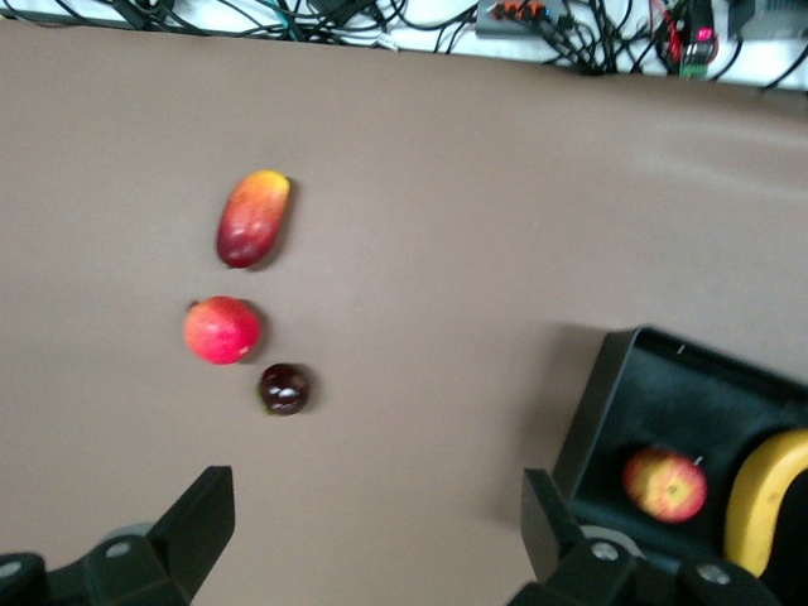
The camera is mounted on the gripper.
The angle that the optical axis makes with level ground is 85 deg.
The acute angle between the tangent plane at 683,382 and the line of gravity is 90 deg.
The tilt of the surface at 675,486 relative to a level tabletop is 7 deg.
